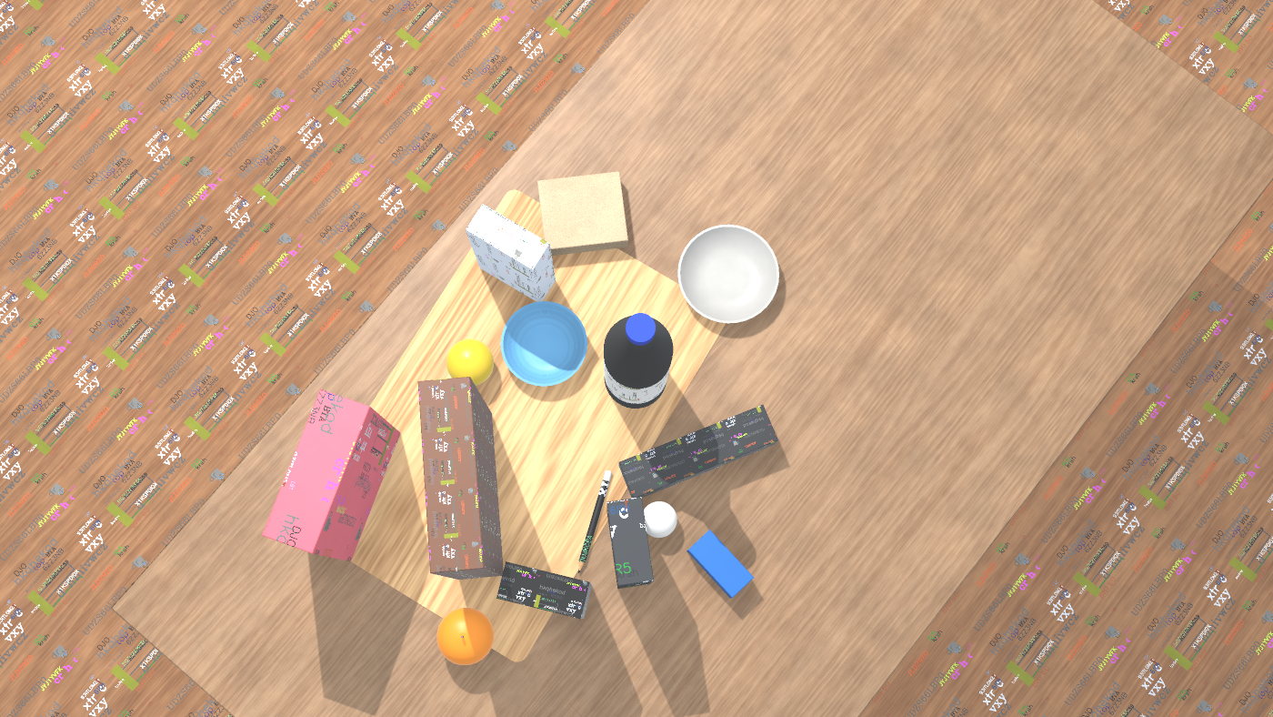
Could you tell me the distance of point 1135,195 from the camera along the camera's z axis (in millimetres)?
1741

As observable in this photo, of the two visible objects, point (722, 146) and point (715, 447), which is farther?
point (722, 146)

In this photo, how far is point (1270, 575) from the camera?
2.386m

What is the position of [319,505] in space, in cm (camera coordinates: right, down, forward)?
(-32.9, 15.2, 143.5)

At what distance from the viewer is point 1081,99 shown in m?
1.762

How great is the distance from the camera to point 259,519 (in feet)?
5.406

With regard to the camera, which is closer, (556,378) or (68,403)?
(556,378)

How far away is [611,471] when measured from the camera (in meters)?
1.658

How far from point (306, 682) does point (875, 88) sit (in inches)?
39.66

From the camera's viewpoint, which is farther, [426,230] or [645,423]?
[426,230]

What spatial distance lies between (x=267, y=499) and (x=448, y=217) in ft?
3.049

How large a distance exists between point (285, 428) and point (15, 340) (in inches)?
39.79

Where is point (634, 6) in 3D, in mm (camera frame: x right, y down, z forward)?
(-4, -649, 2554)

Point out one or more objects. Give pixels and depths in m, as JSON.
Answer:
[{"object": "box", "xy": [583, 213], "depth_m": 1.689}, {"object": "ball", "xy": [470, 360], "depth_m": 1.629}]

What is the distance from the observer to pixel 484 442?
4.989 feet

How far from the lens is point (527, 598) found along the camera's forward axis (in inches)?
57.66

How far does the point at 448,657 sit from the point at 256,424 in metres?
0.964

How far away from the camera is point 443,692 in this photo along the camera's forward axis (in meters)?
1.615
